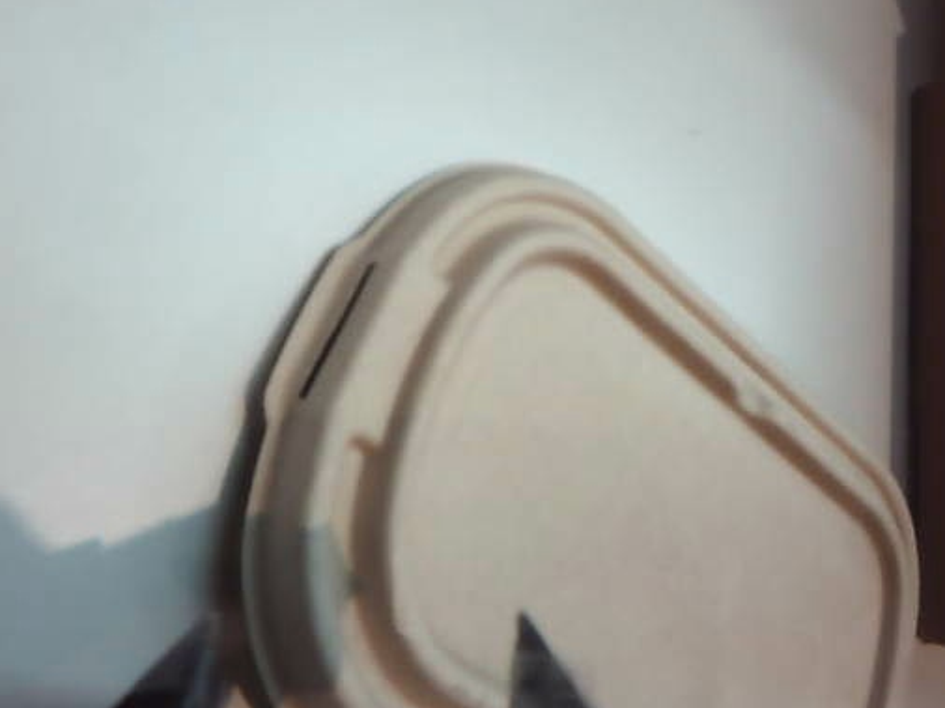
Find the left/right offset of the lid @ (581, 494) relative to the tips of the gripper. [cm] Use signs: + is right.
3.4
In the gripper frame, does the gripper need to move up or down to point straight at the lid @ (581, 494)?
down
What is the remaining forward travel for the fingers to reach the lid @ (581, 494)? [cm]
6.1
